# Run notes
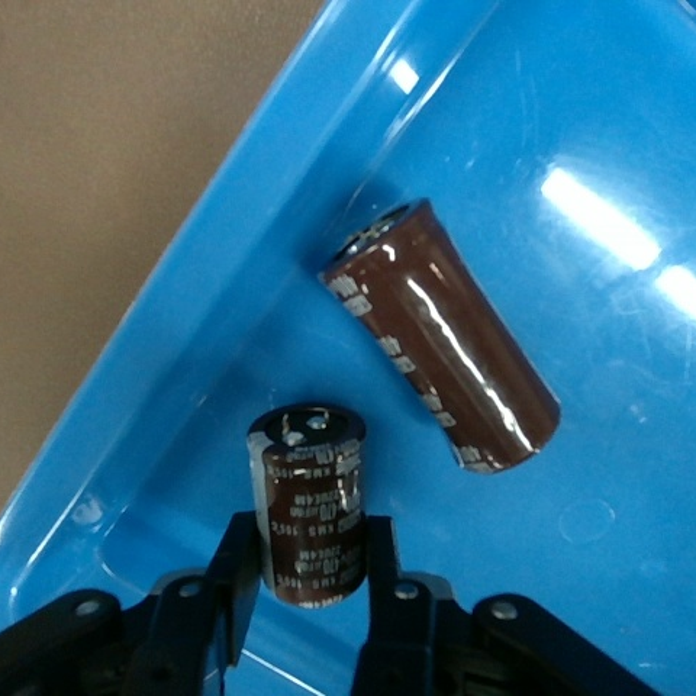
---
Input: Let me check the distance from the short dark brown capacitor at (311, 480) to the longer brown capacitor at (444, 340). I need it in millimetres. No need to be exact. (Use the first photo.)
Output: About 45 millimetres, straight-line.
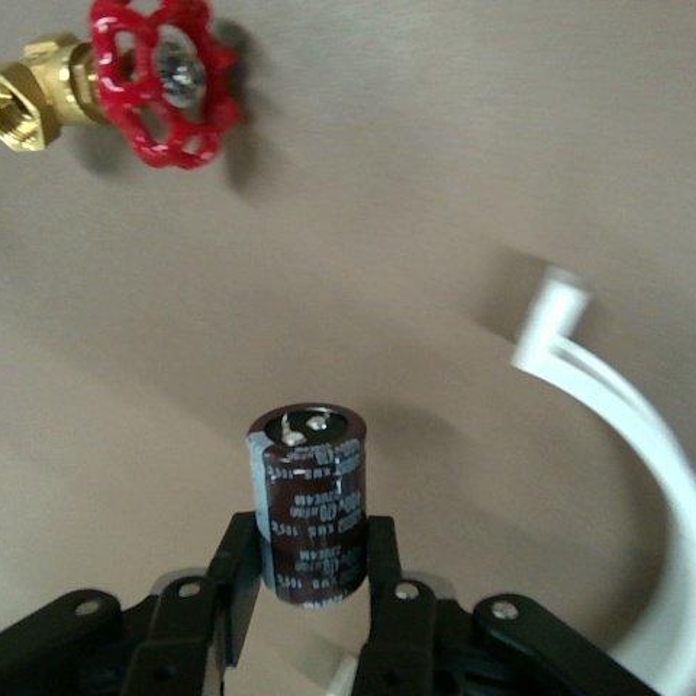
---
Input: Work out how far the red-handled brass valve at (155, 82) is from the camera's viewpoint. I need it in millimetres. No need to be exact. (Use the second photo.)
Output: 138 millimetres.
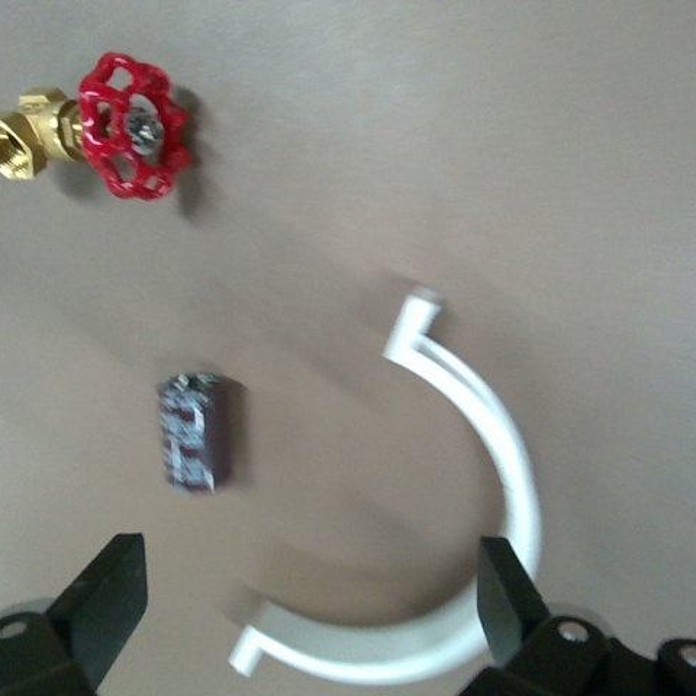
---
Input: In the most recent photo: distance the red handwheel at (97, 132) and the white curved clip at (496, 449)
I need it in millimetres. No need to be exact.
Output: Close to 178 millimetres.
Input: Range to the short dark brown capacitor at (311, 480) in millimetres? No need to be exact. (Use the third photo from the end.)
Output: The camera is 132 millimetres from the short dark brown capacitor at (311, 480).
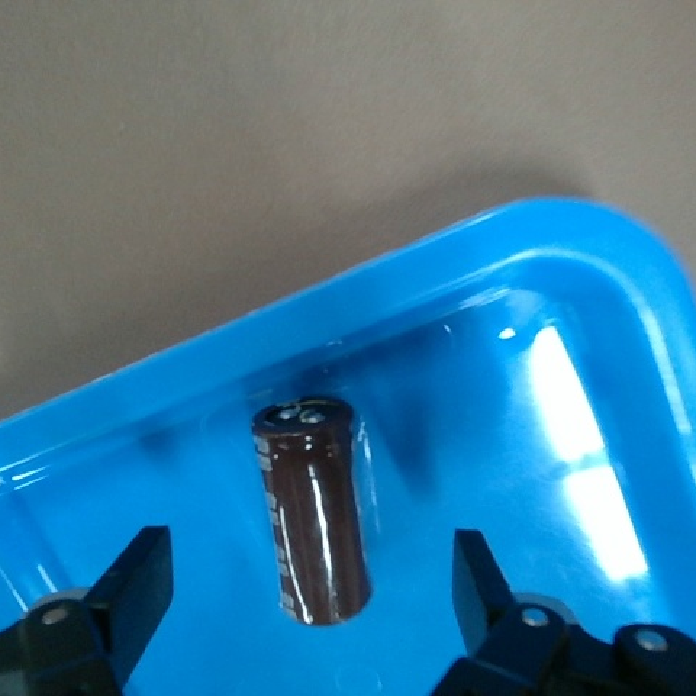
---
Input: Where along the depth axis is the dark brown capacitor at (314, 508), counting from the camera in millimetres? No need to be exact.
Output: Looks like 151 millimetres.
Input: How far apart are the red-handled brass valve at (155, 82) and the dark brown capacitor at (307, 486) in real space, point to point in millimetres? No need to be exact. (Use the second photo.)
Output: Straight line: 105 millimetres.
